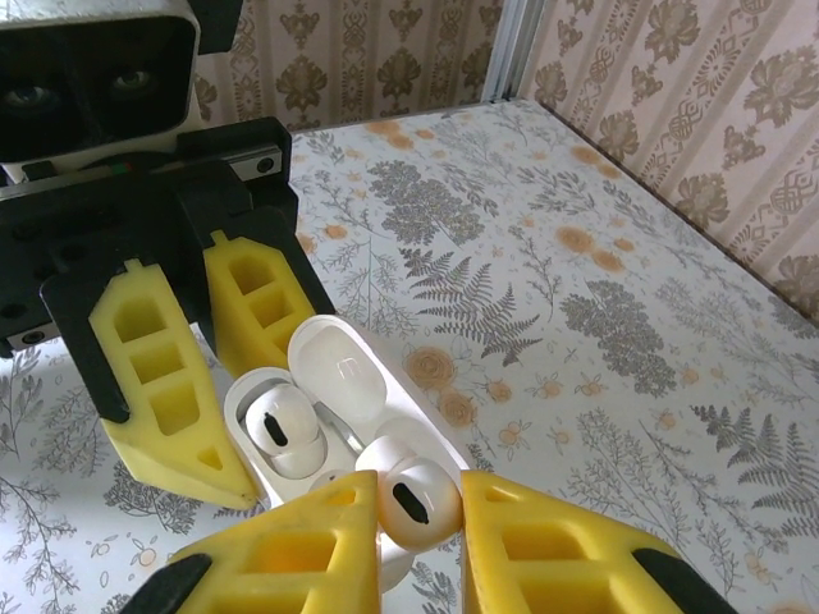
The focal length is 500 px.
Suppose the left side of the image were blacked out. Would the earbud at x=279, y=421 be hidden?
yes
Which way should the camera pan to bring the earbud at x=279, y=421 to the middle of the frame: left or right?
left
